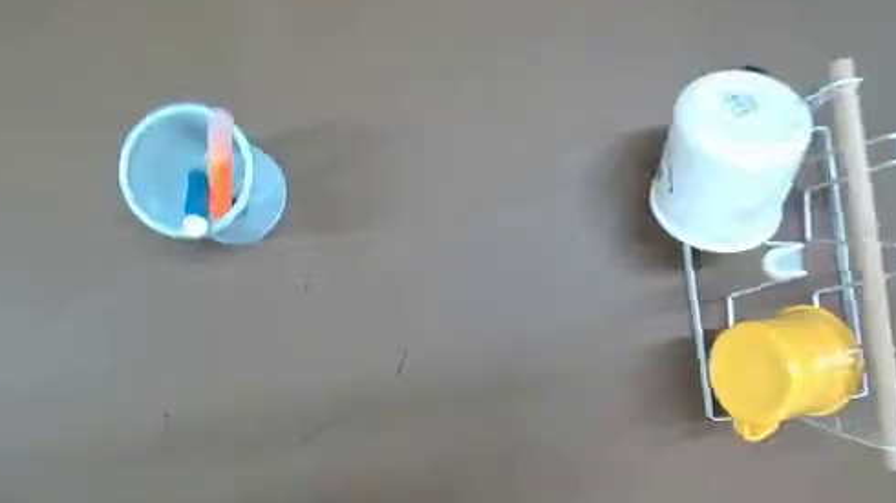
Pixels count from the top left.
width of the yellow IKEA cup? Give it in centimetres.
I'd estimate 6.3 centimeters.

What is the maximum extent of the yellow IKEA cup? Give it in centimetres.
Maybe 9.6 centimeters.

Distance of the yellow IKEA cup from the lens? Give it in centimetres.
That's 43.1 centimeters.

